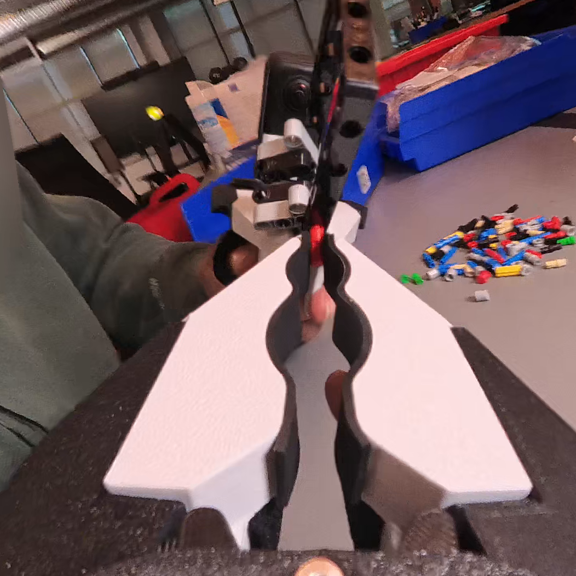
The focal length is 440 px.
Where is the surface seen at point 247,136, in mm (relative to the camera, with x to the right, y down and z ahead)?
(-111, -446, 1291)

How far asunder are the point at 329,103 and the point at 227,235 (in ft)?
0.438

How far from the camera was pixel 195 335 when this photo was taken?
94 millimetres

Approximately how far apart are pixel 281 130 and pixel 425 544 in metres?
0.277

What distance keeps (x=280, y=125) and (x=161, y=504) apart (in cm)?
26.8

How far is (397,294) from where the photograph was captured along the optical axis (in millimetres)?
103

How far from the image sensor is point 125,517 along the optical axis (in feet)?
0.206

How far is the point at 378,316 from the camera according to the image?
96mm

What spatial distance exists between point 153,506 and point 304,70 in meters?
0.269

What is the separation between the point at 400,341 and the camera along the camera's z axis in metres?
0.089

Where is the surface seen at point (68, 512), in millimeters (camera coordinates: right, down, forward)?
(-30, 31, 64)

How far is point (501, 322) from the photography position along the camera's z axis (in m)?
0.277

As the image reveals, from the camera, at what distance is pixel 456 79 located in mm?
611

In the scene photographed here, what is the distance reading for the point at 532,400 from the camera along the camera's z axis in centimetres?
7.5

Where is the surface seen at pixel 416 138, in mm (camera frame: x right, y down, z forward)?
(185, -215, 609)

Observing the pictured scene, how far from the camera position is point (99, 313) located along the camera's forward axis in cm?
41.5
